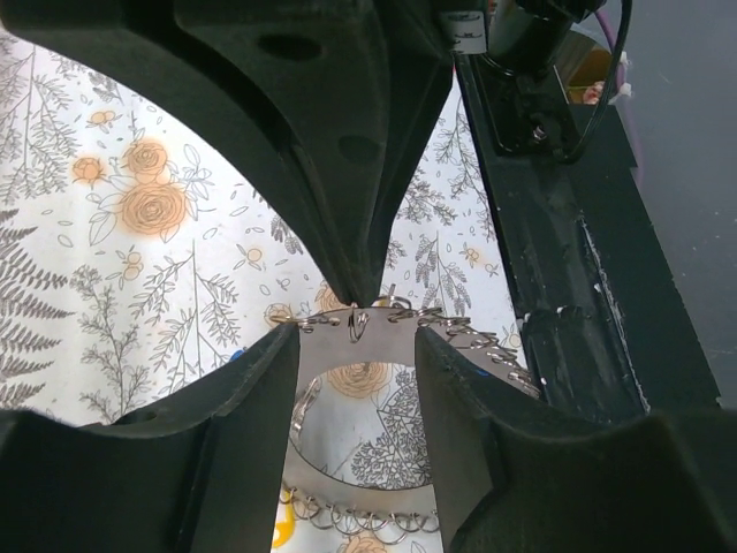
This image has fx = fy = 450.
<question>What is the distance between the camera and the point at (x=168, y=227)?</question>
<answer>around 298 mm</answer>
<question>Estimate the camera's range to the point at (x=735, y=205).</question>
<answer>around 353 mm</answer>
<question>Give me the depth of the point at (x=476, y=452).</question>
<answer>around 68 mm</answer>
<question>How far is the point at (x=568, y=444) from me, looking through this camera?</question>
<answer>around 43 mm</answer>
